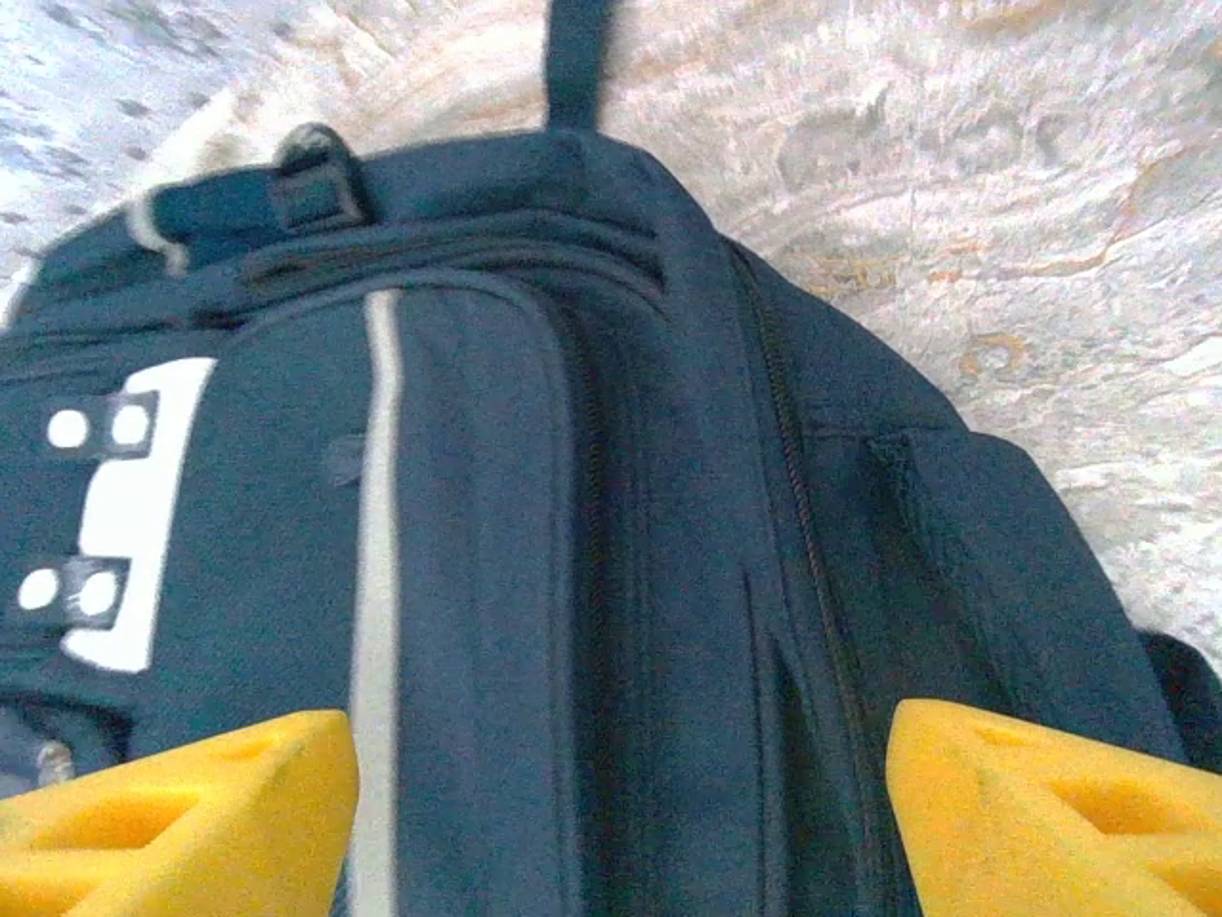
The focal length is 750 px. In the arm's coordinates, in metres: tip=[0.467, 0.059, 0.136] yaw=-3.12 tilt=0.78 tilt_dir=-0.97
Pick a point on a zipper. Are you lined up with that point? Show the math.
Zipper: pixel (881, 860)
Spot straight below the gripper: (759, 692)
Error right in the picture ≈ 0.020 m
Error up in the picture ≈ -0.026 m
Picture right, in the arm's axes = (cos(yaw), sin(yaw)) = (cos(-3.12), sin(-3.12)) = (-1.000, -0.022)
Picture up, in the arm's axes = (-sin(yaw), cos(yaw)) = (0.022, -1.000)
Move = error right × picture right + error up × picture up = 0.020 × (-1.000, -0.022) + (-0.026) × (0.022, -1.000) = (-0.021, 0.026) m
Target = tip + move = (0.467, 0.059) + (-0.021, 0.026) = (0.446, 0.085) m
Length of the move = √((-0.021)² + 0.026²) = 0.033 m
Lined up (within 0.02 m)? 0.033 ≥ 0.02, so no
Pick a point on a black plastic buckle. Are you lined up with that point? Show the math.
Black plastic buckle: pixel (316, 182)
Spot straight below the gripper: (759, 692)
Error right in the picture ≈ -0.143 m
Error up in the picture ≈ 0.153 m
Picture right, in the arm's axes = (cos(yaw), sin(yaw)) = (cos(-3.12), sin(-3.12)) = (-1.000, -0.022)
Picture up, in the arm's axes = (-sin(yaw), cos(yaw)) = (0.022, -1.000)
Move = error right × picture right + error up × picture up = -0.143 × (-1.000, -0.022) + 0.153 × (0.022, -1.000) = (0.146, -0.150) m
Target = tip + move = (0.467, 0.059) + (0.146, -0.150) = (0.613, -0.091) m
Length of the move = √(0.146² + (-0.150)²) = 0.209 m
Lined up (within 0.02 m)? 0.209 ≥ 0.02, so no
